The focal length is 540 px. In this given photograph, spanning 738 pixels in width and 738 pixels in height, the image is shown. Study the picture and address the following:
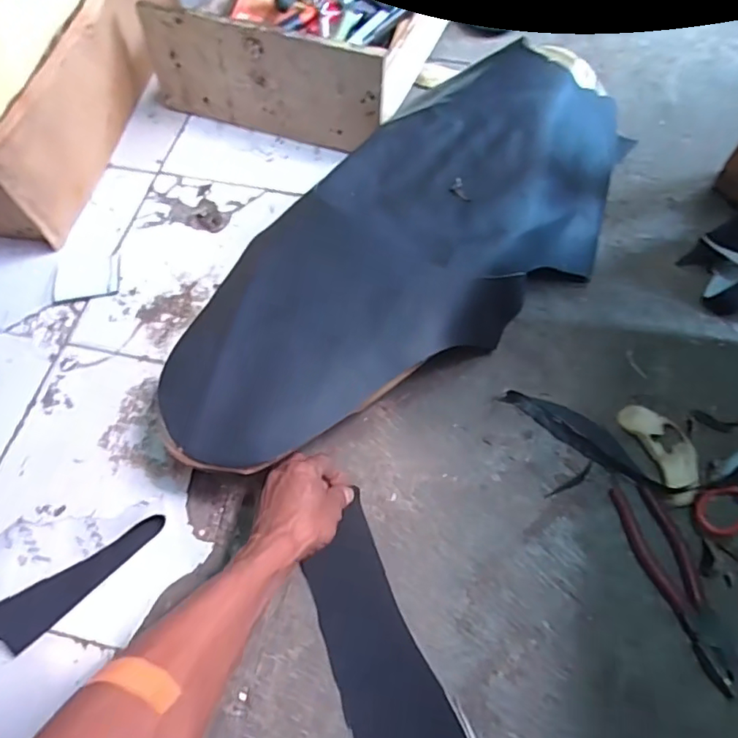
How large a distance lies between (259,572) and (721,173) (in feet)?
2.54

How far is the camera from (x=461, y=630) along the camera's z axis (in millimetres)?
522

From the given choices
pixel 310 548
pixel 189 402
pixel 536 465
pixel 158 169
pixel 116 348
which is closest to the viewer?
pixel 310 548

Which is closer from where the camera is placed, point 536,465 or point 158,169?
point 536,465

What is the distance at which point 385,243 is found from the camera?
0.58 meters

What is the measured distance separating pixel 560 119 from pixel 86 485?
0.71 metres

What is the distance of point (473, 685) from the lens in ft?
1.64

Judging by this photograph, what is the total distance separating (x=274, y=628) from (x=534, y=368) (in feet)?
1.31

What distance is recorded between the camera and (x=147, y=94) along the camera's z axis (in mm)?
854

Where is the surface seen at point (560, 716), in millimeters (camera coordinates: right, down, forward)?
(171, 310, 485)

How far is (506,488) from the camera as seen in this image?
1.917ft

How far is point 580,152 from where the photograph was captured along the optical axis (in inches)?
26.97

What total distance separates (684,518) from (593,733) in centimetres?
22.4

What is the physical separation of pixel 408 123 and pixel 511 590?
557 mm

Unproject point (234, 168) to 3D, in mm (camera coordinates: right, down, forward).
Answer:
(-198, -296, 801)

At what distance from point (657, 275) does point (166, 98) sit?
2.470ft

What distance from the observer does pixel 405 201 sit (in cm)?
61.7

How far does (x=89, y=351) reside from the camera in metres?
0.67

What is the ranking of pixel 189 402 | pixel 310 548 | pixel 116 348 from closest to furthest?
pixel 310 548 → pixel 189 402 → pixel 116 348

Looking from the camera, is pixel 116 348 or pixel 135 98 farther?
pixel 135 98

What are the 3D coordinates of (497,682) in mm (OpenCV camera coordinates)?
(119, 290, 502)

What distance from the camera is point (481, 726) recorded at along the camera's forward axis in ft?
1.59

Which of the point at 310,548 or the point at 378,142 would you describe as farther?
the point at 378,142
